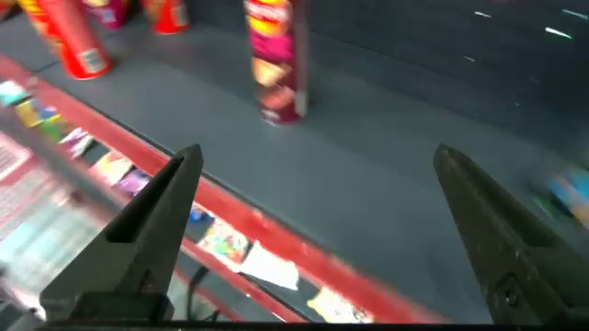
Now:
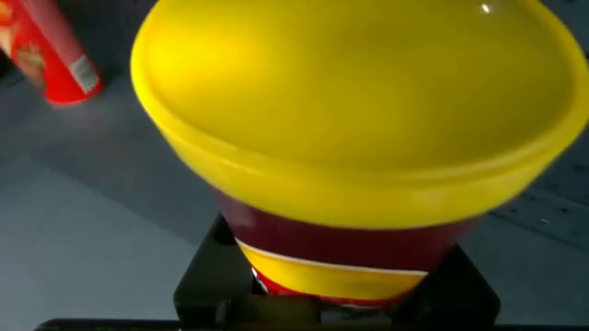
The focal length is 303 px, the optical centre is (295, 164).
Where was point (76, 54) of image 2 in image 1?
[179, 2]
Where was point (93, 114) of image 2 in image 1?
[181, 41]
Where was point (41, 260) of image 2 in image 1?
[159, 97]
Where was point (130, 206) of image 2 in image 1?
[203, 80]
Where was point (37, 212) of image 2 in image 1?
[155, 80]
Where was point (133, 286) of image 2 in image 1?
[206, 109]
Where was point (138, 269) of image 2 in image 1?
[208, 103]
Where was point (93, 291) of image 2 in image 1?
[185, 109]
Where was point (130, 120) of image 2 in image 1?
[203, 44]
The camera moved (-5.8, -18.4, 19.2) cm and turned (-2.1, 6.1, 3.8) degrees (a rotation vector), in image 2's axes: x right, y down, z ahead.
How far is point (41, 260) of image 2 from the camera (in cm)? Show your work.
In image 1: (159, 97)
Lens distortion: small
Without the rotation = (159, 97) rotated by (2.1, -6.1, -3.8) degrees = (112, 92)
Parallax in y = 92 − 260 = -168 px
Pixels from centre = 92 − 164 = -72 px
Depth = (focal length × move down − pixels from centre × move ahead) ÷ parallax = (303 × (-18.4) − (-72) × 19.2) ÷ (-168) = (-5575.2 − (-1382.4)) ÷ (-168) = -4192.8 ÷ (-168) = 25.0 cm
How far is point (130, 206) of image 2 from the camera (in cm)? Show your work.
In image 1: (203, 80)
Lens distortion: small
Without the rotation = (203, 80) rotated by (2.1, -6.1, -3.8) degrees = (159, 72)
Parallax in y = 72 − 206 = -134 px
Pixels from centre = 72 − 164 = -92 px
Depth = (focal length × move down − pixels from centre × move ahead) ÷ parallax = (303 × (-18.4) − (-92) × 19.2) ÷ (-134) = (-5575.2 − (-1766.4)) ÷ (-134) = -3808.8 ÷ (-134) = 28.4 cm
